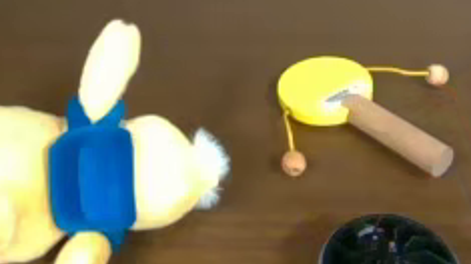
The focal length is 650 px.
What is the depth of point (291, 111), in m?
0.341
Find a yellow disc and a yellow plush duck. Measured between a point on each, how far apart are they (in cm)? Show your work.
Yellow disc: pixel (317, 79), depth ≈ 34.7 cm
Yellow plush duck: pixel (87, 177), depth ≈ 26.1 cm
Offset in the image plane ≈ 11.4 cm
Depth offset = 34.7 - 26.1 = 8.6 cm
Total distance = √(offset in the image plane² + depth offset²) = √(11.4² + 8.6²) = 14.3 cm
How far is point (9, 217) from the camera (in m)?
0.251
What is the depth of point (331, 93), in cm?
33.6
